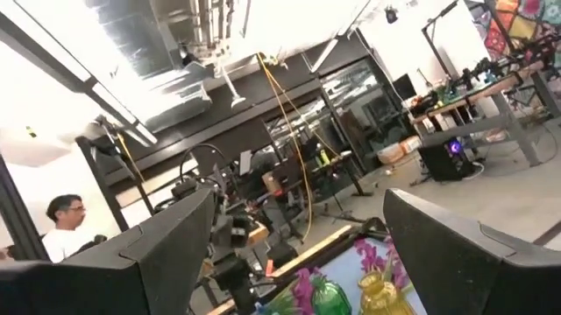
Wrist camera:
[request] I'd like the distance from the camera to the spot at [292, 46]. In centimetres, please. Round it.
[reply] 486 centimetres
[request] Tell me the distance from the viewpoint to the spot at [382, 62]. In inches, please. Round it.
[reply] 206 inches
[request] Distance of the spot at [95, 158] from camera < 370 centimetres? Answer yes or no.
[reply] Yes
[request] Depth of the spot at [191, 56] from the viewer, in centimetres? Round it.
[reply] 355 centimetres
